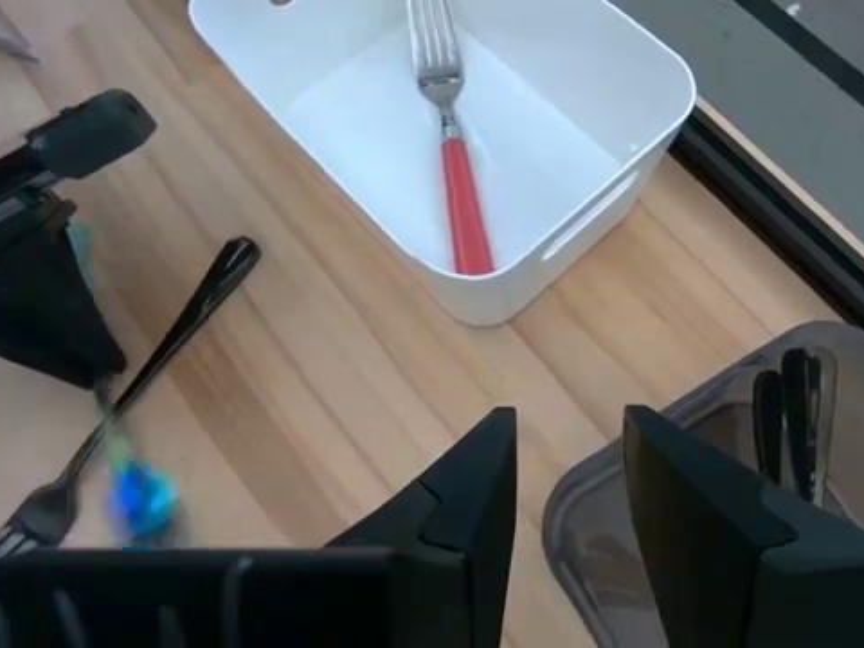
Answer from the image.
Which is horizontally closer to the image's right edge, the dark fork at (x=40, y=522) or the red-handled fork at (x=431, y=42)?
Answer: The red-handled fork.
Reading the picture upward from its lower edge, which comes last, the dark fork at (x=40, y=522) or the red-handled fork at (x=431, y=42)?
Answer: The red-handled fork.
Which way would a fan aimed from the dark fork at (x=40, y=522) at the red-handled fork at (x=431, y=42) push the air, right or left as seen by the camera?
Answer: Right.
